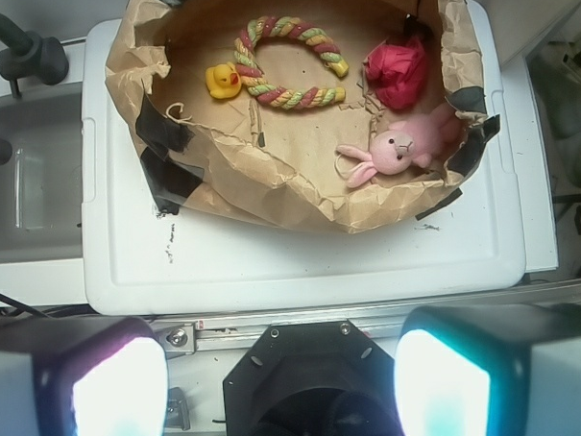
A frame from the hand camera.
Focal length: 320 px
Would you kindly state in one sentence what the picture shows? The picture shows a view from above of several small, colourful items inside an open brown paper container on a white surface.
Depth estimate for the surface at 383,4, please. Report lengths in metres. 0.285 meters.
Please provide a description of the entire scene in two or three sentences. A brown paper container with black tape on its edges rests on a white surface and holds a yellow rubber duck, a multicoloured twisted rope, a crumpled pinkish-red item and a pink plush rabbit. Part of a grey basin is visible to the left. Parts of the gripper, with brightly glowing areas on both sides, appear along the bottom of the picture.
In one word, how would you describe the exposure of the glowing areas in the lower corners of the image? Overexposed
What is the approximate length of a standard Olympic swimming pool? 50 metres
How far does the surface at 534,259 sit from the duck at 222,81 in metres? 0.327 meters.
